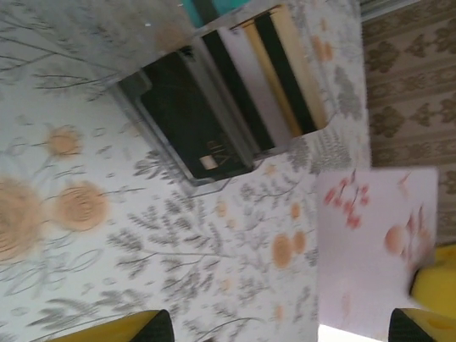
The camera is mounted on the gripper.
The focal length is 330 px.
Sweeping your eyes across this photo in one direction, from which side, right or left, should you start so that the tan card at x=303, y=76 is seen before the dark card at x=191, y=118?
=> right
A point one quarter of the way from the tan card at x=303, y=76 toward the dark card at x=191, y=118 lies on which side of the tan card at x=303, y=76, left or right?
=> left
